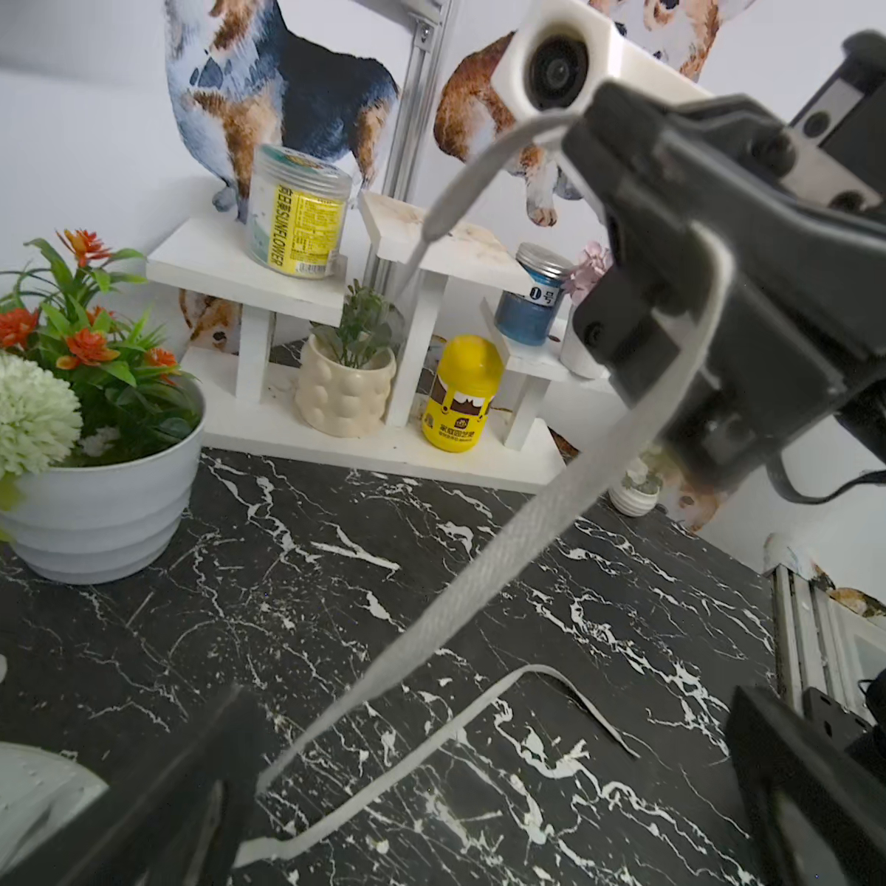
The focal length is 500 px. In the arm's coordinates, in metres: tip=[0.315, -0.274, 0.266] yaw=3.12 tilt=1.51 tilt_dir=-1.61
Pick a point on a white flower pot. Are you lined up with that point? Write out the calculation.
White flower pot: at (102, 506)
Spot straight below the gripper: below the picture
Offset right in the picture ≈ -0.189 m
Offset up in the picture ≈ 0.177 m
Picture right, in the arm's axes = (cos(yaw), sin(yaw)) = (cos(3.12), sin(3.12)) = (-1.000, 0.022)
Picture up, in the arm's axes = (-sin(yaw), cos(yaw)) = (-0.022, -1.000)
Move = offset right · picture right + offset up · picture up = -0.189 · (-1.000, 0.022) + 0.177 · (-0.022, -1.000) = (0.185, -0.181) m
Target = tip + move = (0.315, -0.274) + (0.185, -0.181) = (0.500, -0.455) m
Distance to move = √(0.185² + (-0.181)²) = 0.259 m
Lined up (within 0.02 m)? 0.259 ≥ 0.02, so no
